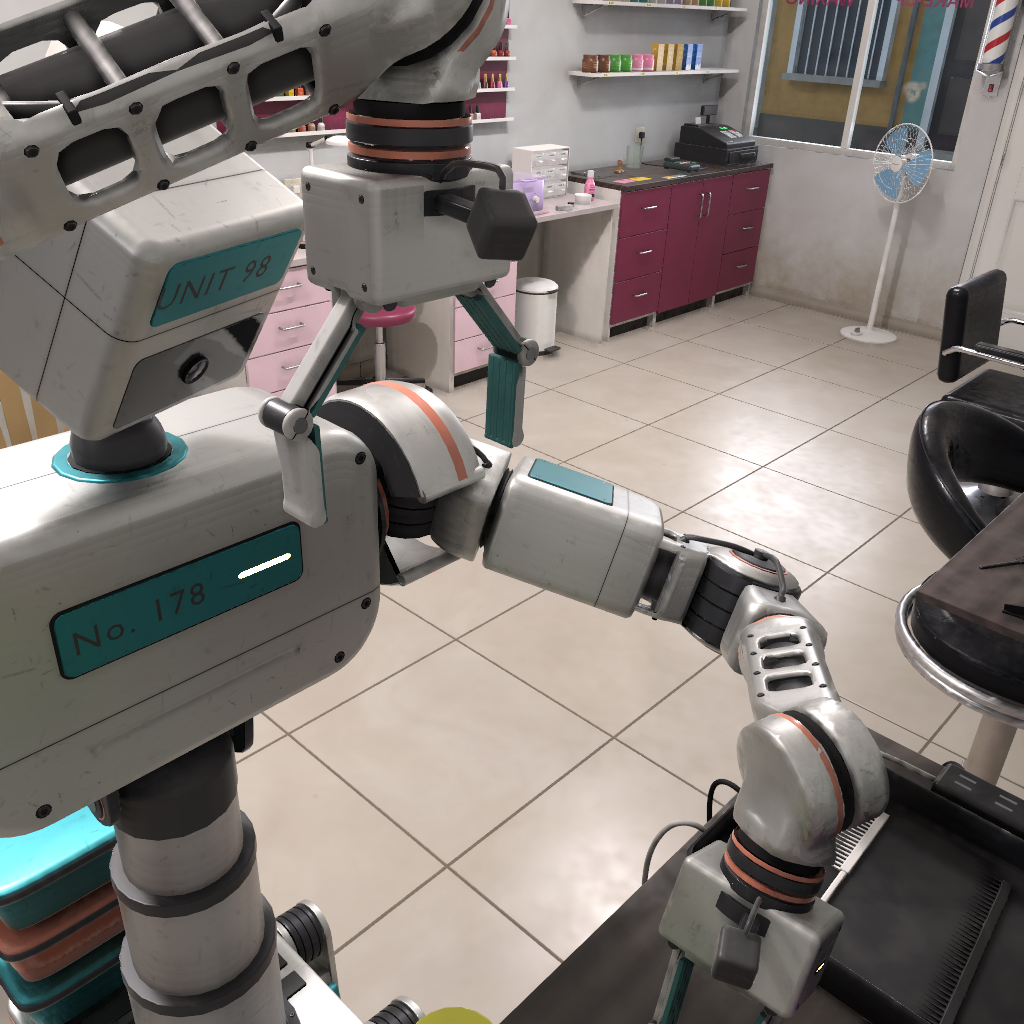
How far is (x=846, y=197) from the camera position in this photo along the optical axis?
583.3 cm

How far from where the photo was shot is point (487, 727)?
98.70 inches

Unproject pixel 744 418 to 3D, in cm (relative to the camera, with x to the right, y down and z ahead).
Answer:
(110.2, -44.3, 449.4)

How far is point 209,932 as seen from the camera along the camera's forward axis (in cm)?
94.5

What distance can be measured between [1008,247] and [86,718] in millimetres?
5804

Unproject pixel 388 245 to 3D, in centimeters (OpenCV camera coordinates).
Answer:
(-6.0, -12.9, 45.8)

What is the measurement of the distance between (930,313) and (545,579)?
5.529 m

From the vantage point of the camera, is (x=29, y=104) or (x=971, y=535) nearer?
(x=29, y=104)

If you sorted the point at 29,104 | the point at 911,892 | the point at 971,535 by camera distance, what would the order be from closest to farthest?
the point at 29,104 → the point at 911,892 → the point at 971,535

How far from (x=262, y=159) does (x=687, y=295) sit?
9.332 ft

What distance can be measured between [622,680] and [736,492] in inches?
53.46

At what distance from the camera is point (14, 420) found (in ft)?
9.124

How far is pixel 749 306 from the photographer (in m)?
6.219

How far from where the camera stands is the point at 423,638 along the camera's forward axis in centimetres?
284.5

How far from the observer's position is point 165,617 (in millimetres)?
738

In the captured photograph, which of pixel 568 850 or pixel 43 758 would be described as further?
pixel 568 850

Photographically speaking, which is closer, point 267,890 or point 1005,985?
point 1005,985

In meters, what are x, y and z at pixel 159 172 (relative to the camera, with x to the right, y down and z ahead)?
(-0.153, -0.147, 0.411)

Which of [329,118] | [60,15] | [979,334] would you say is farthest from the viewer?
[329,118]

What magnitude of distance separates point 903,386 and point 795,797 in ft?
15.902

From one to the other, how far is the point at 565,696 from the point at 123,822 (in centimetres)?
183.6

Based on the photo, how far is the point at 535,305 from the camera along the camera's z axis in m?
5.034

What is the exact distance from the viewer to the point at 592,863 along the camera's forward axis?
2.123 metres
